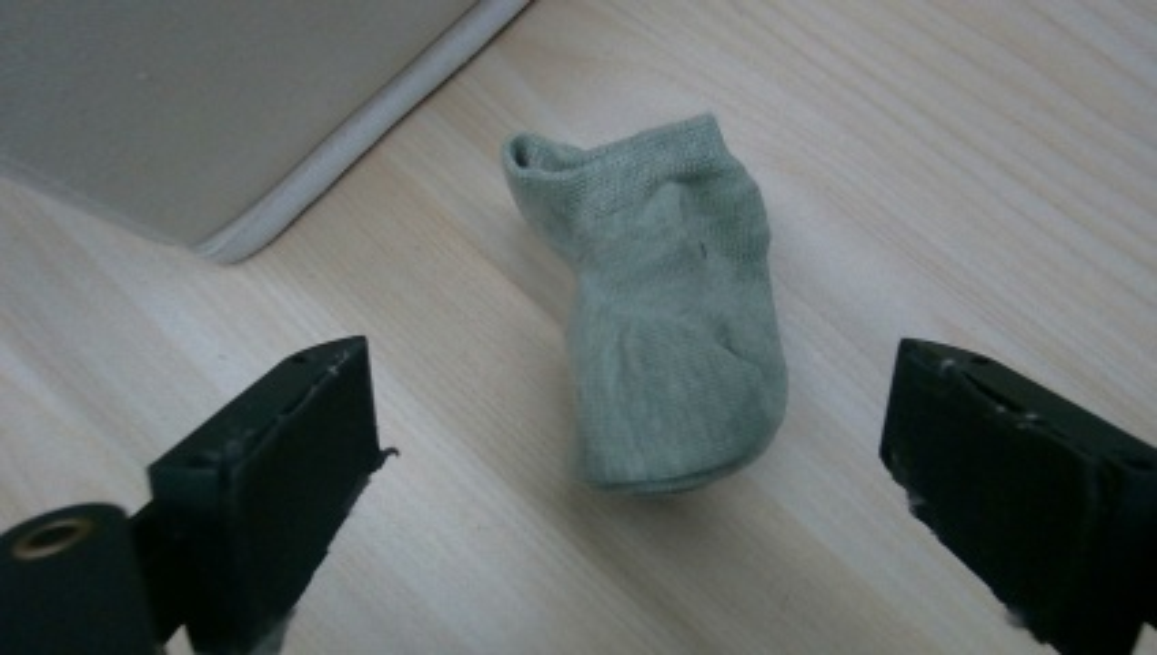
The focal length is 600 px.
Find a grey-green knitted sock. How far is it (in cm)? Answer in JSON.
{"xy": [639, 206], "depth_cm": 13.0}
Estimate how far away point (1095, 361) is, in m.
0.161
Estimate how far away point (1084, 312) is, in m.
0.164
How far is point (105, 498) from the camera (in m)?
0.161
